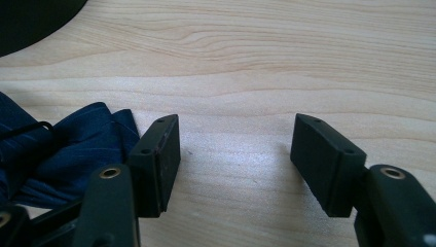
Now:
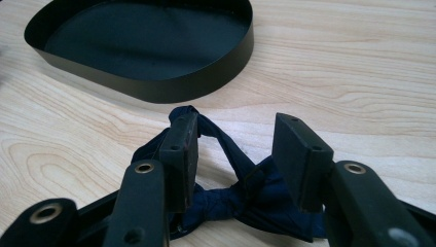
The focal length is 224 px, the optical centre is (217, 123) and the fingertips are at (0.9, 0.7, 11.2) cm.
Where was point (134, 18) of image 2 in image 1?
out of view
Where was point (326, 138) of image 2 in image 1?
[163, 83]
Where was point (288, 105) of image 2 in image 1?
[124, 53]
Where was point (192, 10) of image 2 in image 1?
out of view
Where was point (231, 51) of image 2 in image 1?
out of view
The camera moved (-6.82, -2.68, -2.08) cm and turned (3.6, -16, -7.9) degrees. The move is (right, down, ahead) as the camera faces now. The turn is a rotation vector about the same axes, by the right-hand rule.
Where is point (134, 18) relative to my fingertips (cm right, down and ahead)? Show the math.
In image 1: out of view, so can't triangulate
Estimated depth ≈ 29.9 cm
Right of the camera ≈ -11.2 cm
Down from the camera ≈ -14.2 cm
Offset = (right, down, depth) - fingertips = (-11.2, -14.2, 29.9) - (0.9, 0.7, 11.2) = (-12.1, -14.9, 18.7) cm
Is that point where the fingertips would close? no
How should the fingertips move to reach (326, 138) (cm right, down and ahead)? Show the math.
In image 1: (163, 83)
Lens distortion: small
With the camera's turn undone = (163, 83) rotated by (-3.6, 16, 7.9) degrees = (231, 96)
Parallax in x = 231 - 326 = -95 px
Pixels from centre = 231 - 217 = 14 px
Depth = (focal length * move right - pixels from centre * move ahead) / parallax = (224 * (-6.82) - 14 * (-2.08)) / (-95) = (-1527.68 - (-29.12)) / (-95) = -1498.56 / (-95) = 15.8 cm
Right of the camera = (x - centre x) * depth / focal length = (326 - 217) * 15.8 / 224 = 7.7 cm
Down from the camera = (y - centre y) * depth / focal length = (138 - 123) * 15.8 / 224 = 1.1 cm
Offset = (right, down, depth) - fingertips = (7.7, 1.1, 15.8) - (0.9, 0.7, 11.2) = (6.8, 0.4, 4.6) cm
Is that point where the fingertips would close? no
